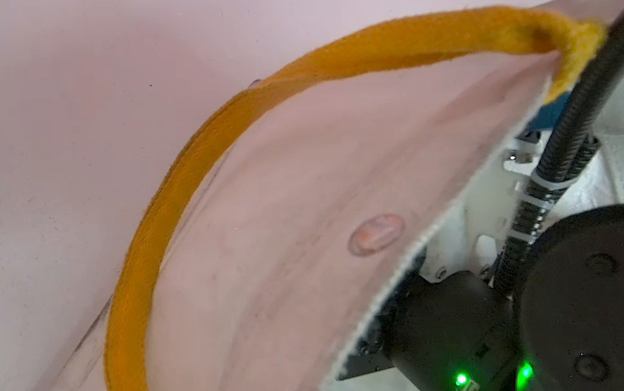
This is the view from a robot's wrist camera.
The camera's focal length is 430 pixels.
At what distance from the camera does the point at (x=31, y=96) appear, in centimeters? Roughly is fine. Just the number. 30
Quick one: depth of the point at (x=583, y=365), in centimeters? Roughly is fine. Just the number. 13
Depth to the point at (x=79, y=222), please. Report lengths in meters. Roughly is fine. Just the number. 0.28
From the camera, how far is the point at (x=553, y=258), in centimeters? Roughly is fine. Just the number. 15
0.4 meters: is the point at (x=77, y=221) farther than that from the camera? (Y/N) N
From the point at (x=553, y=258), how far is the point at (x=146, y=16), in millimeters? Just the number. 356
